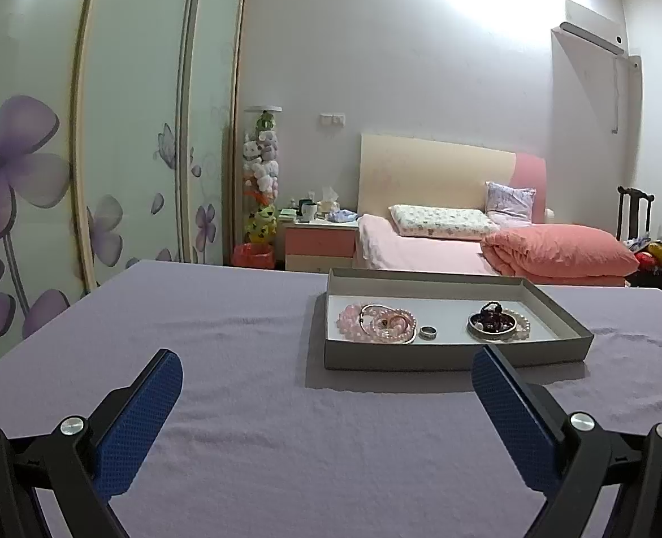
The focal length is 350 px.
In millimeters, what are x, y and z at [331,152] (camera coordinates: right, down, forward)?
(1, -776, 2254)

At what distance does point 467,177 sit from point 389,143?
0.595 meters

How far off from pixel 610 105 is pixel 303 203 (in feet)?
9.204

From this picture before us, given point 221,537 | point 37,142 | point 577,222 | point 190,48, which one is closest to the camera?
point 221,537

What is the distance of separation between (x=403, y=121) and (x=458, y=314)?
2053 mm

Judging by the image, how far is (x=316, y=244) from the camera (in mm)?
2106

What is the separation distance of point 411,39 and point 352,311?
2.306 metres

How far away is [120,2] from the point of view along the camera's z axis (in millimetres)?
697

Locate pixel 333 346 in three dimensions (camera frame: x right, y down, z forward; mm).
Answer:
(2, 72, 321)

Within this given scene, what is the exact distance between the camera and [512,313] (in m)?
0.441

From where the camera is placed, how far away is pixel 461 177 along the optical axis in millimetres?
2231

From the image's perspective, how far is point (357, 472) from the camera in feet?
0.698

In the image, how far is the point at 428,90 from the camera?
2.108 metres

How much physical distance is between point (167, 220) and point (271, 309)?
119.1 cm

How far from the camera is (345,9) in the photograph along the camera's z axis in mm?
1913

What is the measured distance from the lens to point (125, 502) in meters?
0.158

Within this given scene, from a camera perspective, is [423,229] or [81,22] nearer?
[81,22]

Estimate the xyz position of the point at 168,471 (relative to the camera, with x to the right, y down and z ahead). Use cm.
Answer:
(-11.0, 14.1, 19.2)

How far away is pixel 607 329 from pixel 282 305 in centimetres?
48.8

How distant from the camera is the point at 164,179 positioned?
1.337m

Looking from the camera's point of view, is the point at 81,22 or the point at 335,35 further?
the point at 335,35

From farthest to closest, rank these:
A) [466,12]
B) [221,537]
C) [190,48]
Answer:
[466,12]
[190,48]
[221,537]

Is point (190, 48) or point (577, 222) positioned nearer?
point (190, 48)
